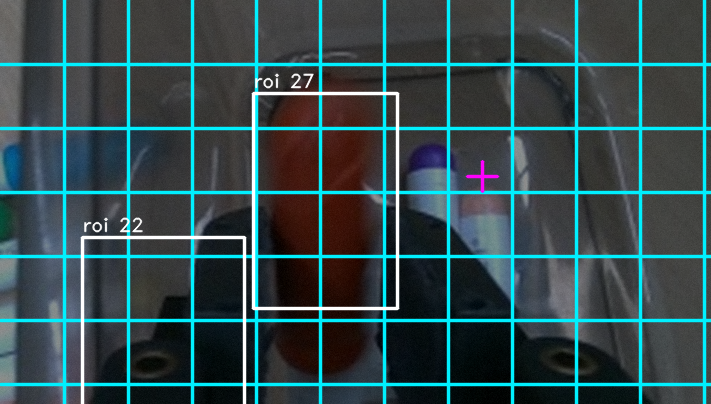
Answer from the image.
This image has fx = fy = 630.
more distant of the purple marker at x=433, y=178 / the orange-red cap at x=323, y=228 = purple marker
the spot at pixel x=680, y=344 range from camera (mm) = 211
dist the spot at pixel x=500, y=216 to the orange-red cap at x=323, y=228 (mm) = 106
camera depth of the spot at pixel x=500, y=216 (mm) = 197
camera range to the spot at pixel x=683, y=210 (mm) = 222
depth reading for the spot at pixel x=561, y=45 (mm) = 230
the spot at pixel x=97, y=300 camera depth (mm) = 73
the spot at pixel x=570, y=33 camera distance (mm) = 230
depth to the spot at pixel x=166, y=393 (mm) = 61
